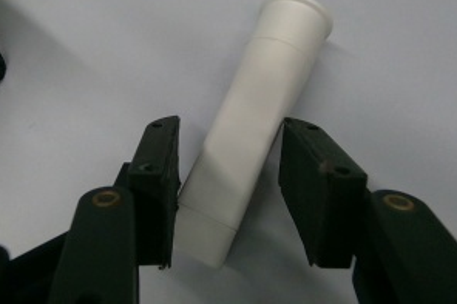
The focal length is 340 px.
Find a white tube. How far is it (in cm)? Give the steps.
Pixel: (257, 111)
Endpoints: (218, 112), (274, 138)
Size in the image = sqrt((274 - 218)**2 + (138 - 112)**2) = 62 px
Actual size ~ 1.6 cm
Depth = focal length * actual size / size in the image = 340 * 1.6 / 62 = 8.8 cm
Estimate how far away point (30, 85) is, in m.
0.136
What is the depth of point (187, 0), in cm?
14.4
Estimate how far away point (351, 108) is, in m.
0.123
